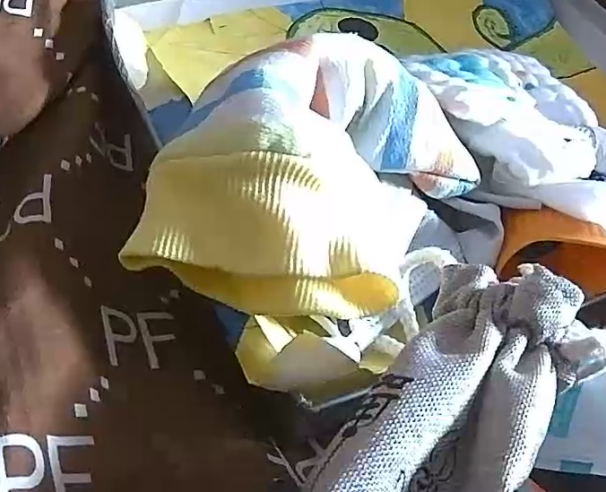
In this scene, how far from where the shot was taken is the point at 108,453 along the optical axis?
0.593 feet

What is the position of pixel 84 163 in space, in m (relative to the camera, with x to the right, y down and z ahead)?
(-0.089, -0.035, 0.262)

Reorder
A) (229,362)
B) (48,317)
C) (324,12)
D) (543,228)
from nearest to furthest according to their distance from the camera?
(48,317)
(229,362)
(543,228)
(324,12)

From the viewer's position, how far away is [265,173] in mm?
205

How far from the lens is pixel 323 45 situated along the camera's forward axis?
0.787ft

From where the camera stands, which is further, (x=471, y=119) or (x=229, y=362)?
(x=471, y=119)

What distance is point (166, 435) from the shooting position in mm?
203

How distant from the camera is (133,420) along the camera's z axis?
19.8 cm

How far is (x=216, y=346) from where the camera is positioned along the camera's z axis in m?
0.238

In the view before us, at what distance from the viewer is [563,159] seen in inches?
11.15

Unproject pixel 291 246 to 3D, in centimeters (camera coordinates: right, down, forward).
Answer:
(-0.3, 0.0, 20.1)

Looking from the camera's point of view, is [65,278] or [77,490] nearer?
[77,490]

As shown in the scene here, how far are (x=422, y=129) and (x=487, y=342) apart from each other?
126 millimetres

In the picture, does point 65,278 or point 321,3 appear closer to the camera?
point 65,278

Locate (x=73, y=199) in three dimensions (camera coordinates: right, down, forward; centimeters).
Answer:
(-8.8, -1.9, 24.6)

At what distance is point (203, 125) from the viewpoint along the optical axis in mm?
217

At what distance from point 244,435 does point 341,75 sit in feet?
0.438

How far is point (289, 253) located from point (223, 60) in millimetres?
189

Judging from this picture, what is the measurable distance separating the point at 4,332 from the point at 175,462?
0.218ft

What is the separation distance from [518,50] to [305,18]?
15.2 centimetres

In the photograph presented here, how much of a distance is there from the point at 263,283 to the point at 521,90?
199mm

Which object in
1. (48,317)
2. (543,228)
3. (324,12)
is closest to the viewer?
(48,317)

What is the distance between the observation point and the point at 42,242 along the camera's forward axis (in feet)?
0.730
